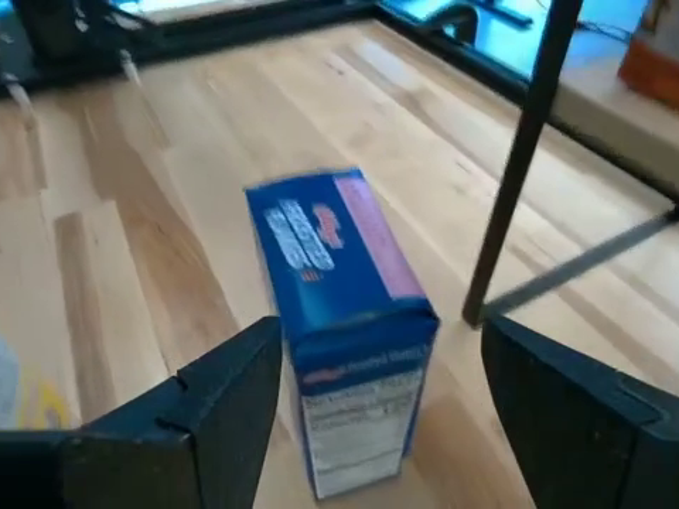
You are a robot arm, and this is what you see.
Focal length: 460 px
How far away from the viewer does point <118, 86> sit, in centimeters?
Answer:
around 47.7 cm
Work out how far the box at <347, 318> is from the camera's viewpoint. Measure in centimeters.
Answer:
around 11.6 cm
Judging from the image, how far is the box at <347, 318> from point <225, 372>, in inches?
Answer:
around 1.8 in
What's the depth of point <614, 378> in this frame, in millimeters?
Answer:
around 71 mm
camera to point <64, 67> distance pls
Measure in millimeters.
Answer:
around 467 mm
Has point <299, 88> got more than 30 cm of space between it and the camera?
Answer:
yes
